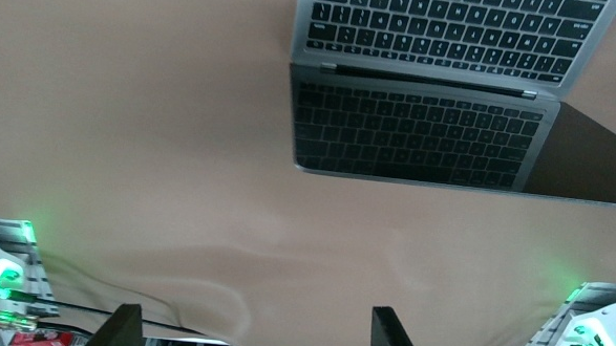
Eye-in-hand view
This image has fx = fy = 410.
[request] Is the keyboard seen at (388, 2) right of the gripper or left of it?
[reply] right
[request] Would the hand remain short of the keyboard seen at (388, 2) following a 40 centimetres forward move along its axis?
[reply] no
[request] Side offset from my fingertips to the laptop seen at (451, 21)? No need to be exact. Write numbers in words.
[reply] right seventeen centimetres
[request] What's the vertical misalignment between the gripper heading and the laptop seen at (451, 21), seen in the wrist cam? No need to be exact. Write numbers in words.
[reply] up eighteen centimetres
